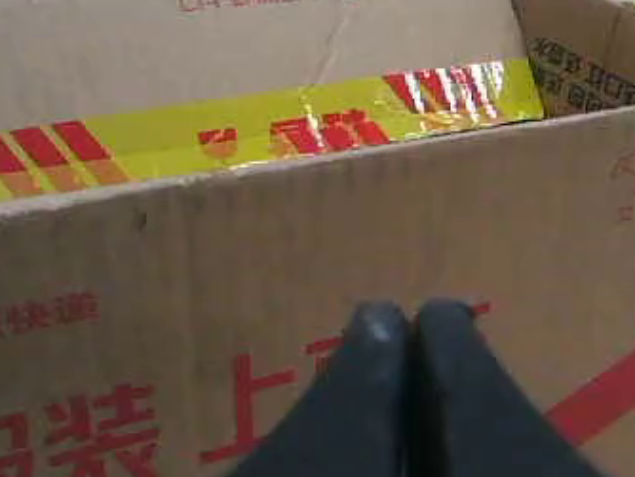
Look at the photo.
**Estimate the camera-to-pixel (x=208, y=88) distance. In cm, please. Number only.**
36.9

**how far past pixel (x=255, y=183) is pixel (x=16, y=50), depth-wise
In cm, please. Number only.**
12.3

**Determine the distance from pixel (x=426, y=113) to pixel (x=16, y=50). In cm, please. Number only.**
16.3

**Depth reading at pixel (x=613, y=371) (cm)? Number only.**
31.8

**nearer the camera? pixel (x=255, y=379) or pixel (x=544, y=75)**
pixel (x=255, y=379)

